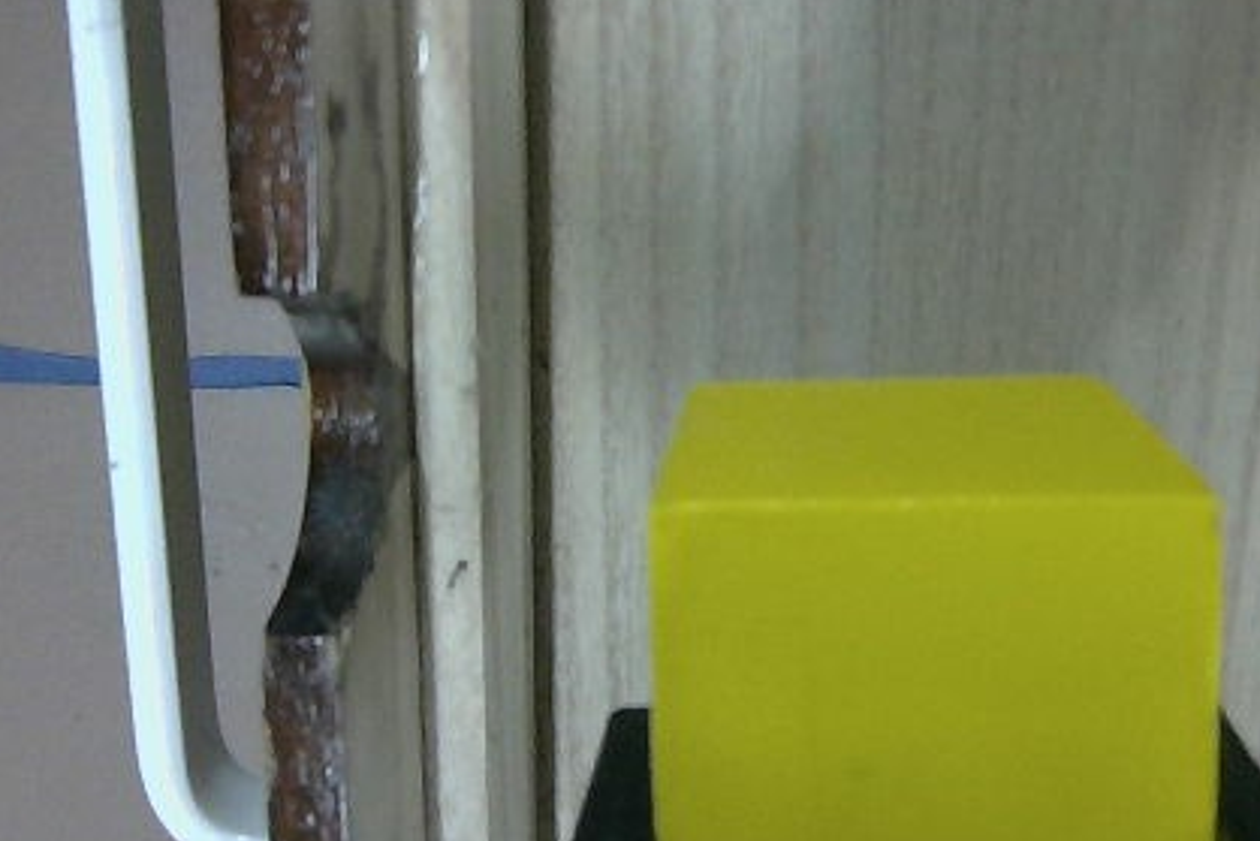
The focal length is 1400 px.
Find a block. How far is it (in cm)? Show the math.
Position in the image: (935, 694)
Edges: (652, 685), (1219, 685)
Apparent span = 1219 - 652 = 567 px
Physical span ≈ 5.3 cm
Distance = focal length * physical span / apparent span = 1400 * 5.3 / 567 = 13.1 cm
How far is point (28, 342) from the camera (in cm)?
34.7
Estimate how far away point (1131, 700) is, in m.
0.130
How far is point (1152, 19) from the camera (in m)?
0.217
